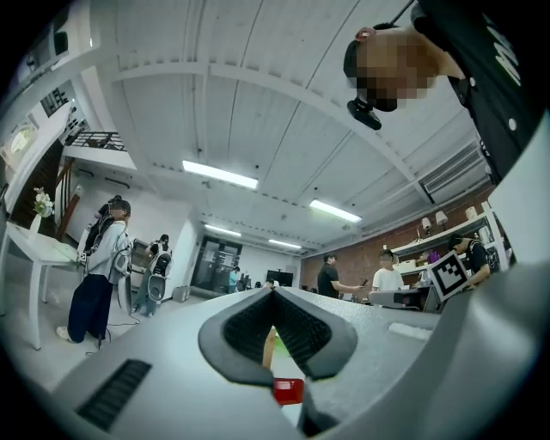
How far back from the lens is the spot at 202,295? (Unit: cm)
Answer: 467.5
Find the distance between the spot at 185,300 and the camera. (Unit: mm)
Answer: 3369
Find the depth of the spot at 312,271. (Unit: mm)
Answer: 5357
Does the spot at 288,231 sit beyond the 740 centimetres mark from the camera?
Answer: No.
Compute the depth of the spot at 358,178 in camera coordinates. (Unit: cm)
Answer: 205.1
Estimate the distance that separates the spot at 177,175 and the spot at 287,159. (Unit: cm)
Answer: 243.1
